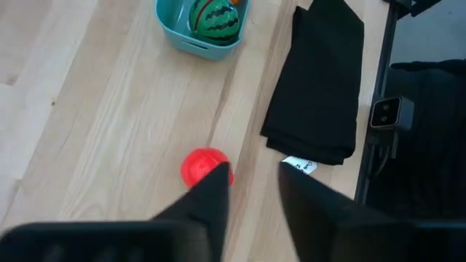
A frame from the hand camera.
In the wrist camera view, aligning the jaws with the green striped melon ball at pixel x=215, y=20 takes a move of 3.4 cm left and 8.5 cm up.
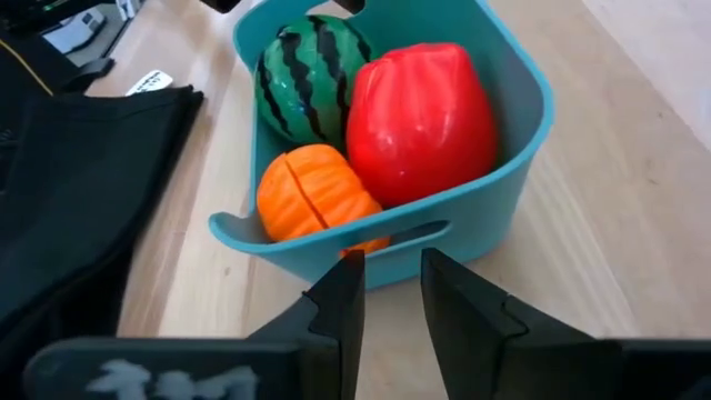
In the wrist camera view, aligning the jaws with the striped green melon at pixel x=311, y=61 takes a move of 2.9 cm left and 5.7 cm up.
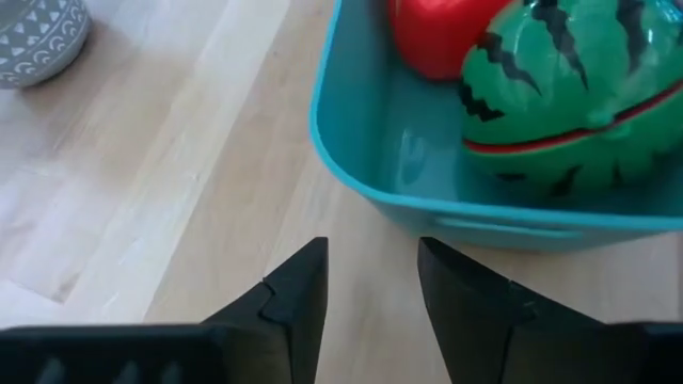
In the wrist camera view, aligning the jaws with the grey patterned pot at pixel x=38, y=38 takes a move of 19.5 cm left and 7.3 cm up.
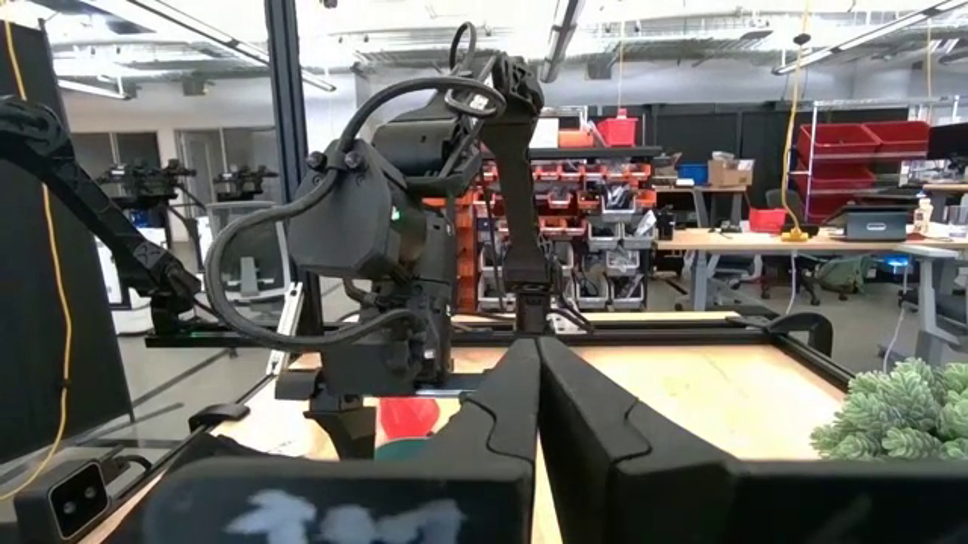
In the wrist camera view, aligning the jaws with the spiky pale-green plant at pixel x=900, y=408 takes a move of 22.9 cm right and 11.7 cm down.
